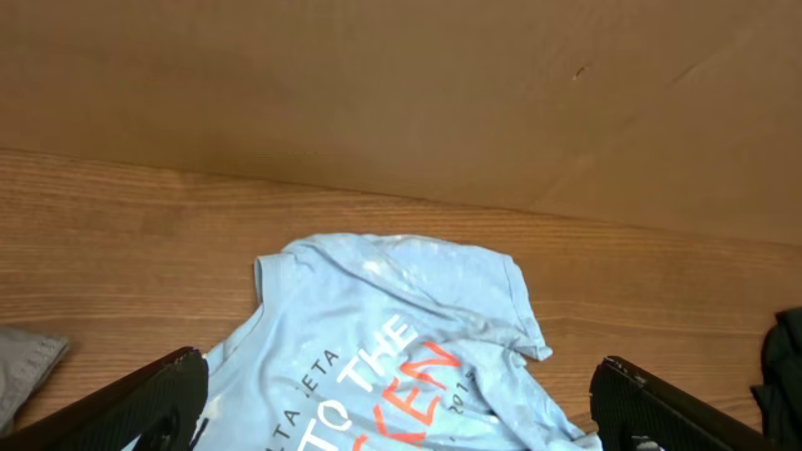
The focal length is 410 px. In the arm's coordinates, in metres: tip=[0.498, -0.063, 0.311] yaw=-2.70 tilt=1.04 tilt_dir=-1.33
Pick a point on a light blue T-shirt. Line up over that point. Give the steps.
Light blue T-shirt: pixel (371, 362)
Going straight down, the gripper lands at: (281, 446)
Offset right in the image ~ 0.075 m
Offset up in the image ~ 0.076 m
Image right, in the arm's axes = (cos(yaw), sin(yaw)) = (cos(-2.70), sin(-2.70)) = (-0.904, -0.427)
Image up, in the arm's axes = (-sin(yaw), cos(yaw)) = (0.427, -0.904)
Move = offset right * image right + offset up * image up = 0.075 * (-0.904, -0.427) + 0.076 * (0.427, -0.904) = (-0.035, -0.101) m
Goal = tip + move = (0.498, -0.063) + (-0.035, -0.101) = (0.463, -0.164) m
Length of the move = sqrt((-0.035)**2 + (-0.101)**2) = 0.107 m
Lined up already (within 0.02 m)? 0.107 >= 0.02, so no
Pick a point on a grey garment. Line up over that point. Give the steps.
Grey garment: pixel (31, 351)
Going straight down, the gripper lands at: (281, 446)
Offset right in the image ~ -0.182 m
Offset up in the image ~ 0.050 m
Image right, in the arm's axes = (cos(yaw), sin(yaw)) = (cos(-2.70), sin(-2.70)) = (-0.904, -0.427)
Image up, in the arm's axes = (-sin(yaw), cos(yaw)) = (0.427, -0.904)
Move = offset right * image right + offset up * image up = -0.182 * (-0.904, -0.427) + 0.050 * (0.427, -0.904) = (0.186, 0.033) m
Goal = tip + move = (0.498, -0.063) + (0.186, 0.033) = (0.684, -0.030) m
Length of the move = sqrt(0.186**2 + 0.033**2) = 0.189 m
Lined up already (within 0.02 m)? 0.189 >= 0.02, so no
